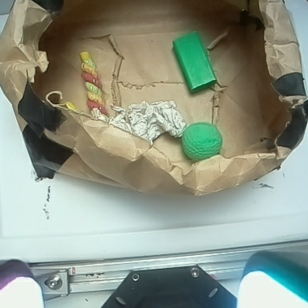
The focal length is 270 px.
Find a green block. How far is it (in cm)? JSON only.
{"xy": [194, 61], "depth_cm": 29.3}
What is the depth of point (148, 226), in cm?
28.5
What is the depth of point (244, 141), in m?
0.291
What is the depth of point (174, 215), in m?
0.286
